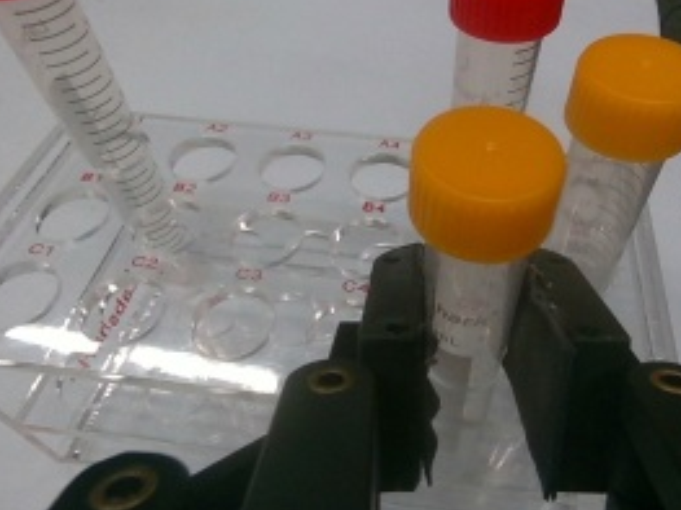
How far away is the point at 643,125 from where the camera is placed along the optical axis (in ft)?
0.261

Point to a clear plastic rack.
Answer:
(6, 343)

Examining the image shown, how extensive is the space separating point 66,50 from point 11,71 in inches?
8.71

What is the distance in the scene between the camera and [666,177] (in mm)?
235

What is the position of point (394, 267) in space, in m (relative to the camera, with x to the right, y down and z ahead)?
(0.009, 0.002, 0.094)

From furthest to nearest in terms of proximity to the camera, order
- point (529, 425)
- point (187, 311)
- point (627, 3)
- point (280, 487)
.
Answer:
point (627, 3)
point (187, 311)
point (529, 425)
point (280, 487)

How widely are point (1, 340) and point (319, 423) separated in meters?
0.089

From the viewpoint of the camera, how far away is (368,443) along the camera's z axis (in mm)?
60

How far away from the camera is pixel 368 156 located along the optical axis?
14.9 cm

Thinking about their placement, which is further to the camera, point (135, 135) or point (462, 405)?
point (135, 135)

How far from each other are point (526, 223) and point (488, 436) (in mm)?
53

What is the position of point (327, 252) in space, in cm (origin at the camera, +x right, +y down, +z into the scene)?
(-0.3, -0.1, 13.1)

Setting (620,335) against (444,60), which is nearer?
(620,335)

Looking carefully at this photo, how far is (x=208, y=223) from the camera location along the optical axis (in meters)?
0.140

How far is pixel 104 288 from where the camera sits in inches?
5.16

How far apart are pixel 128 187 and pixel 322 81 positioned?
16.8 cm

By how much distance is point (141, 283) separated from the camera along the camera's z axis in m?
0.131

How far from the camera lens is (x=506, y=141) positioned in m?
0.060
